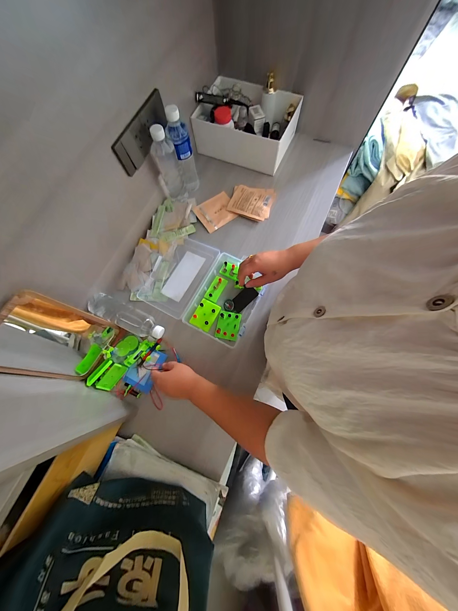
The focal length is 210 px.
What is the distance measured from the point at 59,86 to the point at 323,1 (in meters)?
0.841

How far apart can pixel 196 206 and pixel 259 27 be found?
661mm

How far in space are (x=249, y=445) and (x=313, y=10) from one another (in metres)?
1.230

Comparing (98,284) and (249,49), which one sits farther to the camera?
(249,49)

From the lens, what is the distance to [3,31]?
0.278 metres

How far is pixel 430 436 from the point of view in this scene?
145mm

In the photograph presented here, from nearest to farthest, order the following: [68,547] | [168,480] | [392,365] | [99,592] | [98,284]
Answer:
[392,365], [99,592], [68,547], [168,480], [98,284]

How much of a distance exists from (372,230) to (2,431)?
0.542 m

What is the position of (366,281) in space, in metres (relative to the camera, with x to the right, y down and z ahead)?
(0.146, -0.025, 0.220)

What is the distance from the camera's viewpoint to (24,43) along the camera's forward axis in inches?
11.61

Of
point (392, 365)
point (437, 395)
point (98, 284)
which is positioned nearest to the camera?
point (437, 395)

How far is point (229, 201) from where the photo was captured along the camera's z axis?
2.249ft

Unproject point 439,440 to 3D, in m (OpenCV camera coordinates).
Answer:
(0.143, 0.092, 0.141)

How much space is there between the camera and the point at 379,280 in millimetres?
209

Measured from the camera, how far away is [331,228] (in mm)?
1008

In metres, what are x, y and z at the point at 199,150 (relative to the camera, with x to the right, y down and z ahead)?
(-0.105, -0.539, 0.724)

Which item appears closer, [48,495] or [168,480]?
[48,495]

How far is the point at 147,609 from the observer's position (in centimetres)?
29.1

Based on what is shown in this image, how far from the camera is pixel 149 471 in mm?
468

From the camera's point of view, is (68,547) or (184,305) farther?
(184,305)

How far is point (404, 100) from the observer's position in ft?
2.839

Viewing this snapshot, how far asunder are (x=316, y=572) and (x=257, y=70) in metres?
1.609

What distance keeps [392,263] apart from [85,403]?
0.584m
